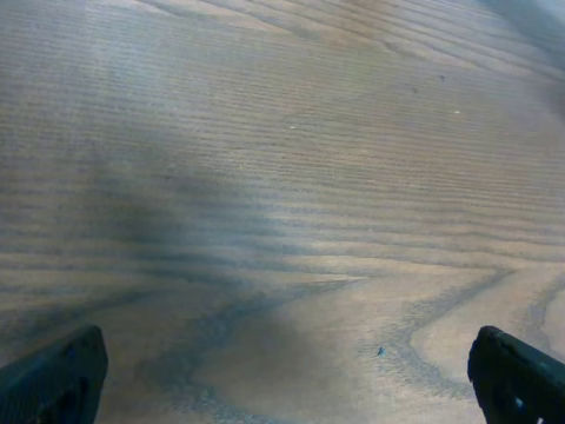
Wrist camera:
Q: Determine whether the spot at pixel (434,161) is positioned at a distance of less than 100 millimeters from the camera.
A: nope
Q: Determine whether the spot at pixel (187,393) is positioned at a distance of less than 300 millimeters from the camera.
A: yep
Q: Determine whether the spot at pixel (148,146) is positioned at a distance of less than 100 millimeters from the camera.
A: nope
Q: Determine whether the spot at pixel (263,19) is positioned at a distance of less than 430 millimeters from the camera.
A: yep
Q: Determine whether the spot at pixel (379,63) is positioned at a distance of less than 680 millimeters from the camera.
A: yep
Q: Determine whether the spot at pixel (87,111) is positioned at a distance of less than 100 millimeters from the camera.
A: nope
